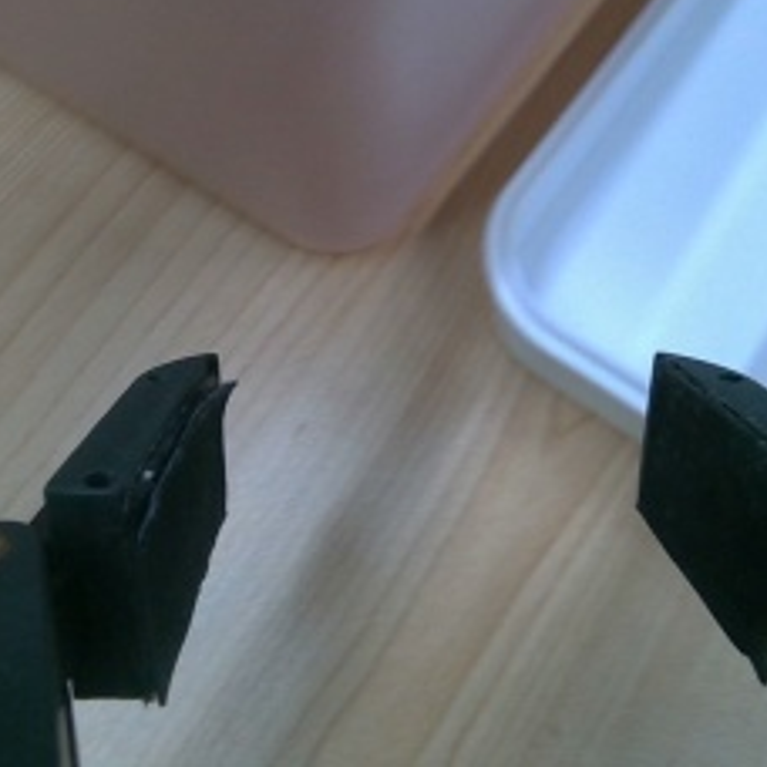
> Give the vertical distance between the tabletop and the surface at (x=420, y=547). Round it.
It's 0 cm up.
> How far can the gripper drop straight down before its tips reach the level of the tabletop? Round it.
The tips are 6 cm up.
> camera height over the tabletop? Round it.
It's 17 cm up.
